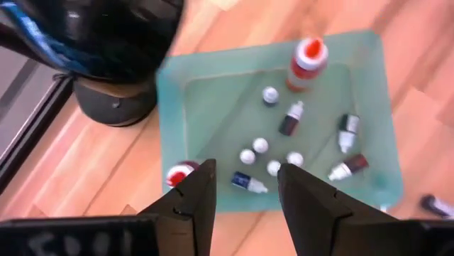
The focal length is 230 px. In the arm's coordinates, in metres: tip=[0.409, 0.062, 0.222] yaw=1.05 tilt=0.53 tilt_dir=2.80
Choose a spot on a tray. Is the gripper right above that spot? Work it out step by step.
Tray: at (177, 107)
Where the gripper would land: (253, 170)
Offset right in the picture ≈ -0.108 m
Offset up in the picture ≈ 0.091 m
Picture right, in the arm's axes = (cos(yaw), sin(yaw)) = (cos(1.05), sin(1.05)) = (0.498, 0.867)
Picture up, in the arm's axes = (-sin(yaw), cos(yaw)) = (-0.867, 0.498)
Move = offset right * picture right + offset up * picture up = -0.108 * (0.498, 0.867) + 0.091 * (-0.867, 0.498) = (-0.133, -0.048) m
Target = tip + move = (0.409, 0.062) + (-0.133, -0.048) = (0.276, 0.014) m
Distance to move = sqrt((-0.133)^2 + (-0.048)^2) = 0.141 m
Lined up (within 0.02 m)? 0.141 >= 0.02, so no
